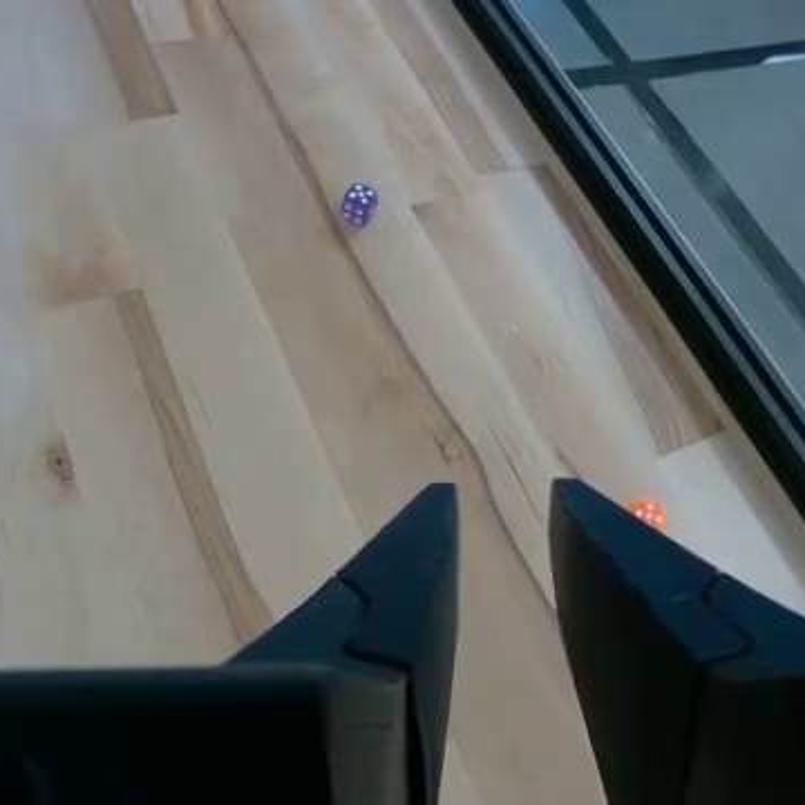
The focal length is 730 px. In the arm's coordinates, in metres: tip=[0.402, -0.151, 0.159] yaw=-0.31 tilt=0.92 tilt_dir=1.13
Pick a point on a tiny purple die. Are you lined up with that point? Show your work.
Tiny purple die: pixel (358, 200)
Where the gripper would land if lowered vertically: (393, 703)
Gap right in the image ≈ -0.028 m
Gap up in the image ≈ 0.213 m
Image right, in the arm's axes = (cos(yaw), sin(yaw)) = (cos(-0.31), sin(-0.31)) = (0.952, -0.305)
Image up, in the arm's axes = (-sin(yaw), cos(yaw)) = (0.305, 0.952)
Move = gap right * image right + gap up * image up = -0.028 * (0.952, -0.305) + 0.213 * (0.305, 0.952) = (0.038, 0.211) m
Target = tip + move = (0.402, -0.151) + (0.038, 0.211) = (0.440, 0.060) m
Distance to move = sqrt(0.038^2 + 0.211^2) = 0.214 m
Lined up (within 0.02 m)? 0.214 >= 0.02, so no
